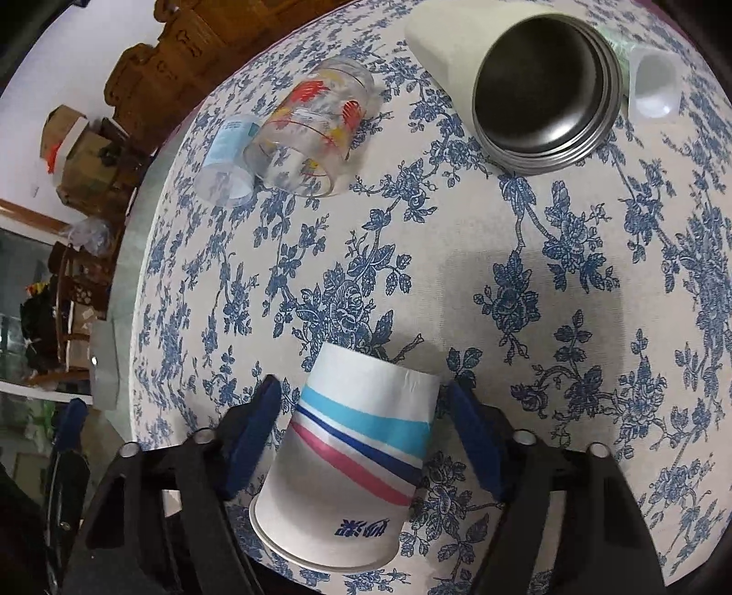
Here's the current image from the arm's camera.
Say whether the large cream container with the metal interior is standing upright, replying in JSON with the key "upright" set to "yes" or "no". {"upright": "no"}
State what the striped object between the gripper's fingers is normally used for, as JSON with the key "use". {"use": "holding drinks"}
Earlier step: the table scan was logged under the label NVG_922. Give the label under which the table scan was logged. NVG_922
depth of pixel (463,359) approximately 0.124 metres
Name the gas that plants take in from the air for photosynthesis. Carbon dioxide
What's the depth of the floral tablecloth at (525,274) in this frame? approximately 0.116 metres
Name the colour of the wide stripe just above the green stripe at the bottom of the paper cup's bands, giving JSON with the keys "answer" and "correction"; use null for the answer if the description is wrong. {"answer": null, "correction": "The lowest stripe on the paper cup is pink, not green; the wide stripe at the top of the bands is light blue."}
What margin of depth does pixel (512,384) have over the white paper cup at (352,452)? approximately 0.026 metres
Is it the case that pixel (302,528) is closer to the camera than pixel (461,280)? Write 1 for yes and 0 for no. 1
